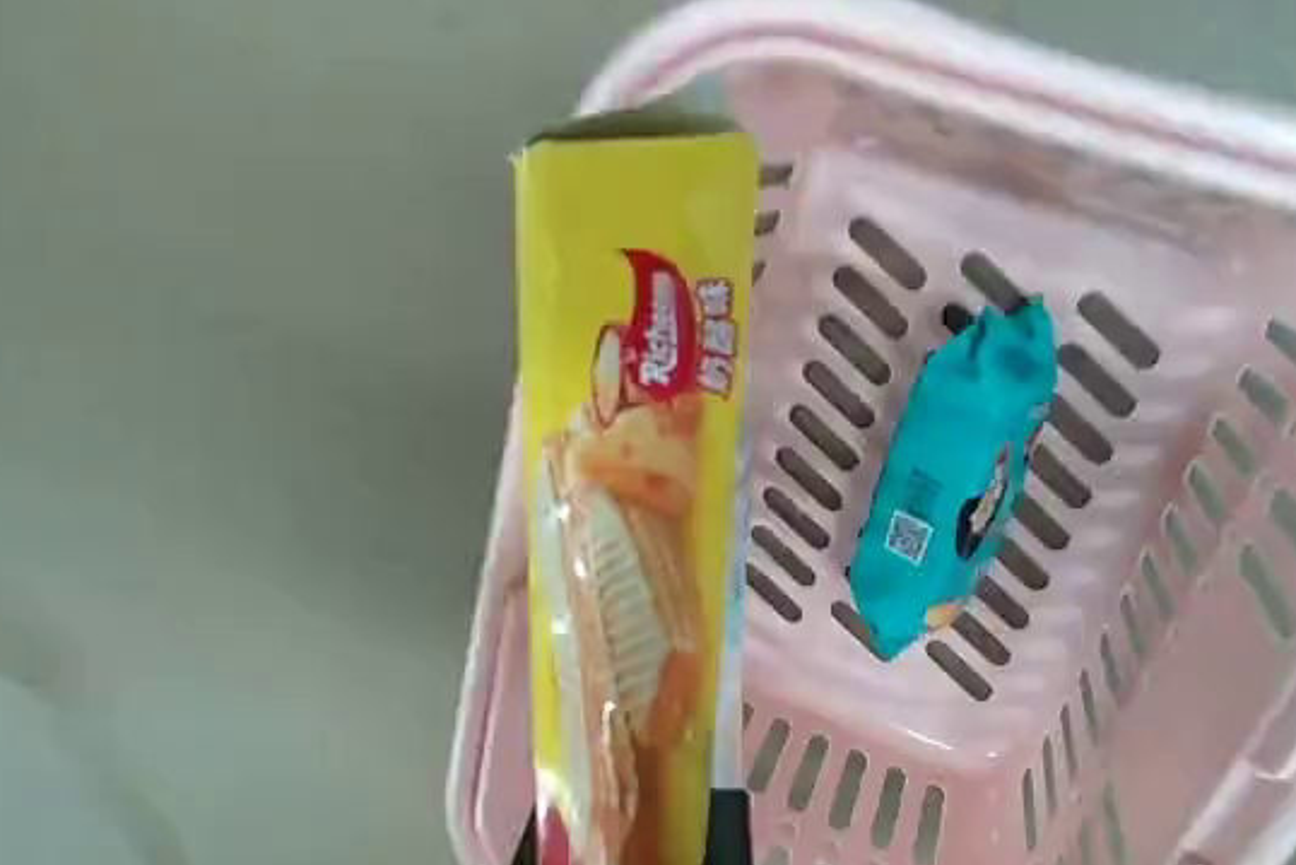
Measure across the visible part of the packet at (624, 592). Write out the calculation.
Physical size ≈ 2.2 cm
Endpoints: (531, 592), (728, 592)
Apparent size = 728 − 531 = 197 px
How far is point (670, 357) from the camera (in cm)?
9.7
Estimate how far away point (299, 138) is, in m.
0.387
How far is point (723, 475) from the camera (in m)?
0.103
